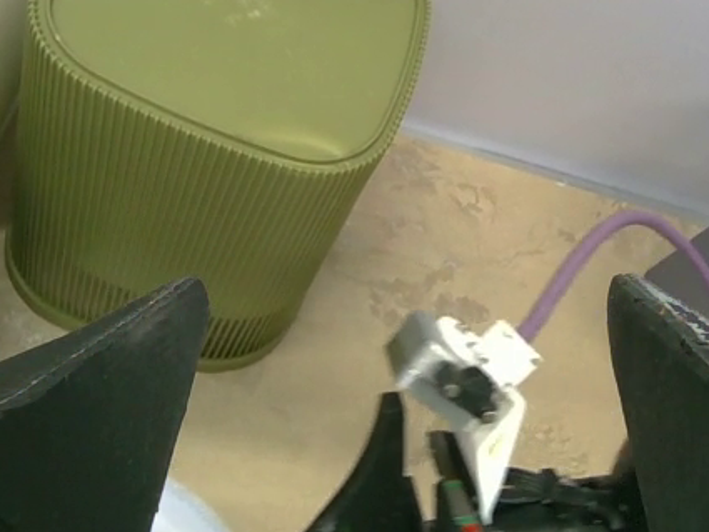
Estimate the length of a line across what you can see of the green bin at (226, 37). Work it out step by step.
Actual size ≈ 18.1 cm
Edges: (28, 34), (356, 198)
Size in the image = sqrt((356 - 28)^2 + (198 - 34)^2) = 367 px
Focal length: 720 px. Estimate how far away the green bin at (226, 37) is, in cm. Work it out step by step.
Depth = focal length * actual size / size in the image = 720 * 18.1 / 367 = 35.5 cm
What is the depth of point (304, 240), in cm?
43.7
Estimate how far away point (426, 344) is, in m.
0.282
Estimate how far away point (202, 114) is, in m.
0.357
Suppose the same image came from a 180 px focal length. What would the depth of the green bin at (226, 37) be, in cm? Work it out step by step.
Depth = focal length * actual size / size in the image = 180 * 18.1 / 367 = 8.9 cm
